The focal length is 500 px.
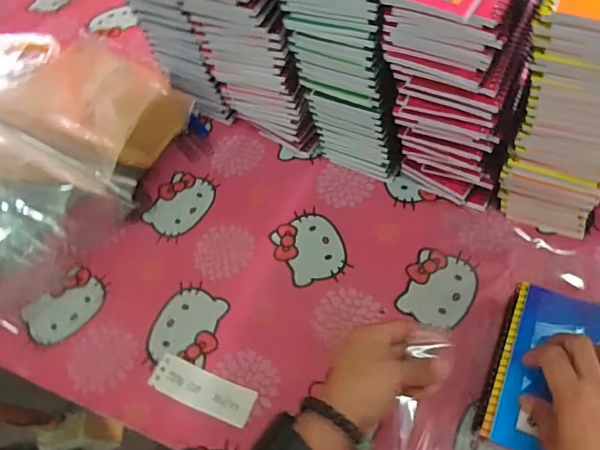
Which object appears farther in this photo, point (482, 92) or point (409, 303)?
point (409, 303)

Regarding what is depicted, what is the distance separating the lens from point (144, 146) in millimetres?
601

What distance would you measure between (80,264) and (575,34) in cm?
55.6

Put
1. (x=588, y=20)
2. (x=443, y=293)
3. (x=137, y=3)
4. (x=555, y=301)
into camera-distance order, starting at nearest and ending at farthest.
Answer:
(x=588, y=20) → (x=555, y=301) → (x=443, y=293) → (x=137, y=3)

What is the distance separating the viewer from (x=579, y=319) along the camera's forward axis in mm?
400

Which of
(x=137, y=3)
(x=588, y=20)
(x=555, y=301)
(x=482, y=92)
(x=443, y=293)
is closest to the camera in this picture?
(x=588, y=20)

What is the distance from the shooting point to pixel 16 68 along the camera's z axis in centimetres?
77.7

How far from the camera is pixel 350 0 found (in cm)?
37.9

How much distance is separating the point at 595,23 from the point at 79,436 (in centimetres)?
99.7

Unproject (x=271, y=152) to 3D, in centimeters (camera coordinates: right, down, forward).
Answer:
(-3.1, -9.3, 64.0)

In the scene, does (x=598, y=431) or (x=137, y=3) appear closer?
(x=598, y=431)

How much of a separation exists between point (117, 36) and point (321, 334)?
1.876 ft

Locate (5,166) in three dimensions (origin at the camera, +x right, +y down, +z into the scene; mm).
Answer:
(-328, -74, 648)

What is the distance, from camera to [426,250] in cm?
52.9

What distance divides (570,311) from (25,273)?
0.555 meters

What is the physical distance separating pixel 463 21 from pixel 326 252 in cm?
30.6

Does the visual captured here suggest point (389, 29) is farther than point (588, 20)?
Yes

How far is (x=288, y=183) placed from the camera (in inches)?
24.07

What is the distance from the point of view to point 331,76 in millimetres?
470

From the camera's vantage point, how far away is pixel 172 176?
651 mm

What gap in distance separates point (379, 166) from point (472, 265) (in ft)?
0.495

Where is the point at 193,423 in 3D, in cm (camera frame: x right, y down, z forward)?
(-9.1, 17.8, 51.6)

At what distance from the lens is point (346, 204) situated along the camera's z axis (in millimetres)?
581
